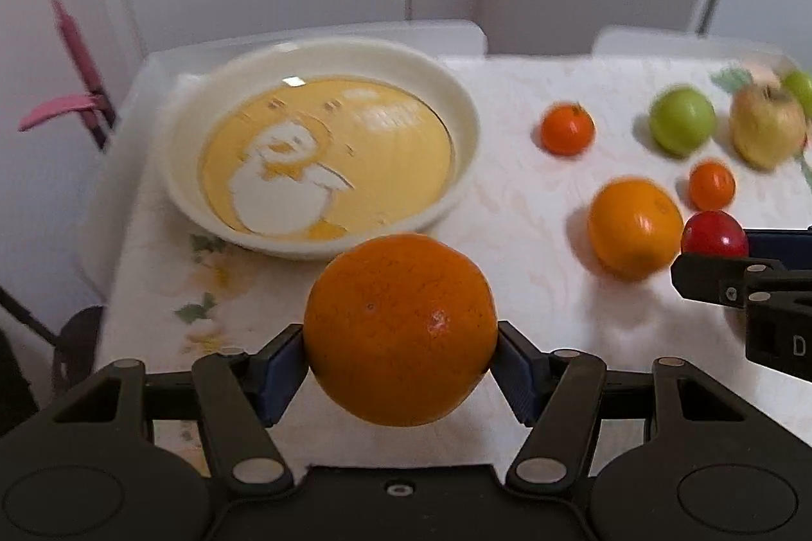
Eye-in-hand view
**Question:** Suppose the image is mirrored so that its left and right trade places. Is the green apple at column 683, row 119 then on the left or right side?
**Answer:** left

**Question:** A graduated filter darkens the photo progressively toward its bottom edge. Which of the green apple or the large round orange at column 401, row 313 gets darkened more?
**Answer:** the large round orange

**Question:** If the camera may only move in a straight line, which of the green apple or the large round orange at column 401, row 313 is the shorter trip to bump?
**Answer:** the large round orange

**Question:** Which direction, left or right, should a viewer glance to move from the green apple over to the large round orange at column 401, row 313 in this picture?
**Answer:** left

